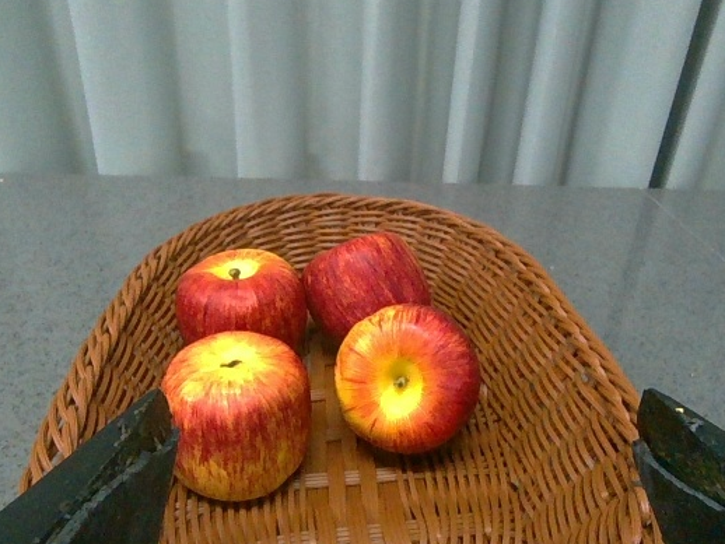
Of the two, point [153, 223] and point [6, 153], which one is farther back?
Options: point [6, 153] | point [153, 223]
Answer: point [6, 153]
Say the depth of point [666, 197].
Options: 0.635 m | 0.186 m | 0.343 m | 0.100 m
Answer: 0.635 m
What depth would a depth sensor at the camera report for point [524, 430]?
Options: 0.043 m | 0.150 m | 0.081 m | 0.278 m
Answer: 0.278 m
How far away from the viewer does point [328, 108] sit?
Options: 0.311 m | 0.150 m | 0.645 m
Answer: 0.645 m
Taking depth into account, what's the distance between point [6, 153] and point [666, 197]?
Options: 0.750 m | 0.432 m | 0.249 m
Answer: 0.750 m
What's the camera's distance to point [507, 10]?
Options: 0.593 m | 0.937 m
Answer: 0.593 m
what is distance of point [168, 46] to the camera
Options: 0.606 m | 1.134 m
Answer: 0.606 m
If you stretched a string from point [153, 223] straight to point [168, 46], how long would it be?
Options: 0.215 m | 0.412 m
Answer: 0.215 m
